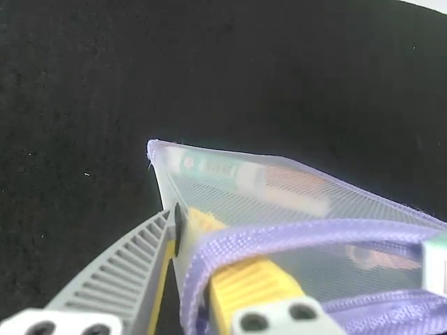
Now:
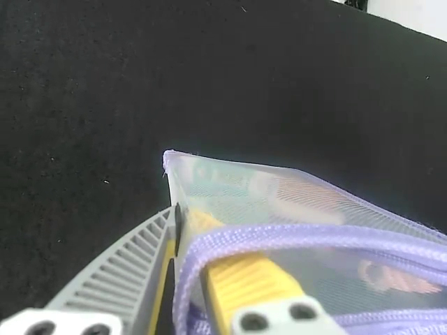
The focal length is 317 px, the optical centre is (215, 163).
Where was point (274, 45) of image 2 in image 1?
[250, 26]
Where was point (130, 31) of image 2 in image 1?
[101, 19]
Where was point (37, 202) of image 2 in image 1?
[17, 198]
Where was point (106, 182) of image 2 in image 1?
[86, 174]
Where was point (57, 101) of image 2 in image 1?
[30, 96]
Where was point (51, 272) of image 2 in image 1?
[36, 268]
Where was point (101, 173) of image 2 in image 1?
[80, 166]
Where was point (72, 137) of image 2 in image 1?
[48, 132]
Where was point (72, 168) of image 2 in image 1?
[51, 163]
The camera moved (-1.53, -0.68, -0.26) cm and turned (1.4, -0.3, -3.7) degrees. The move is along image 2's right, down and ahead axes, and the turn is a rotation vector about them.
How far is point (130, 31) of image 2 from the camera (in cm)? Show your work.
In image 1: (101, 19)
Lens distortion: small
Corrected for the turn = (101, 19) rotated by (-1.4, 0.3, 3.7) degrees = (113, 22)
Disparity in x = 113 - 130 = -17 px
Pixels from centre = 113 - 215 = -102 px
Depth = (focal length · move right - pixels from centre · move ahead) / disparity = (317 · (-1.53) - (-102) · (-0.26)) / (-17) = (-485.01 - 26.52) / (-17) = -511.53 / (-17) = 30.1 cm
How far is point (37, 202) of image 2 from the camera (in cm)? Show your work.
In image 1: (17, 198)
Lens distortion: small
Corrected for the turn = (17, 198) rotated by (-1.4, 0.3, 3.7) degrees = (17, 193)
Disparity in x = 17 - 37 = -20 px
Pixels from centre = 17 - 215 = -198 px
Depth = (focal length · move right - pixels from centre · move ahead) / disparity = (317 · (-1.53) - (-198) · (-0.26)) / (-20) = (-485.01 - 51.48) / (-20) = -536.49 / (-20) = 26.8 cm
